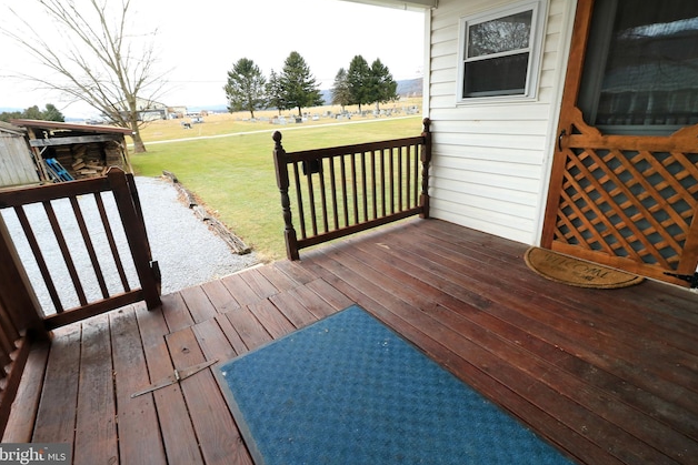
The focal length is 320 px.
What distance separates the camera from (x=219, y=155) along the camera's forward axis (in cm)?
1195

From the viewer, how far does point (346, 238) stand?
145 inches

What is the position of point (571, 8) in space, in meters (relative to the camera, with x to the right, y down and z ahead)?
(1.62, -1.64, 2.30)

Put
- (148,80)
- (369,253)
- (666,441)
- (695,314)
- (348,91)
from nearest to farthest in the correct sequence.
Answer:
(666,441) < (695,314) < (369,253) < (148,80) < (348,91)

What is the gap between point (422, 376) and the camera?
1554 millimetres

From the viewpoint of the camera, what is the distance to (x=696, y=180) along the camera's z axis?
2014 mm

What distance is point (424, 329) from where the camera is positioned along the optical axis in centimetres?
191

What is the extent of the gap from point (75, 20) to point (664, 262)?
13703 millimetres

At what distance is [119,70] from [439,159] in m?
12.4

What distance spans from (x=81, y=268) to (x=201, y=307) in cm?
266

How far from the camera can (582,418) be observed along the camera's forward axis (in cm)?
132

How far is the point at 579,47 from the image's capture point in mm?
2323

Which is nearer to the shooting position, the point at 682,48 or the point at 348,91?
the point at 682,48

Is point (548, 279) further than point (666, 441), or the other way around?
point (548, 279)

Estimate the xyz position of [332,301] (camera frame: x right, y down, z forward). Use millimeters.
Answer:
(-114, 487, 2244)

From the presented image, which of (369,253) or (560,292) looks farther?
(369,253)

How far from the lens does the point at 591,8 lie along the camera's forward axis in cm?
222

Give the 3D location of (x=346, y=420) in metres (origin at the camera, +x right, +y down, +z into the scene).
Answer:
(-0.01, 0.80, 1.35)

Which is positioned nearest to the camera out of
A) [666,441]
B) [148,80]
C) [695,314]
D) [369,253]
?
[666,441]

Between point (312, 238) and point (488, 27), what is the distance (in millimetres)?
2505

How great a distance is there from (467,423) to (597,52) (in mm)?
2642

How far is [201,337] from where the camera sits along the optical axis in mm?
1933

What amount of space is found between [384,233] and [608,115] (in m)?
2.09
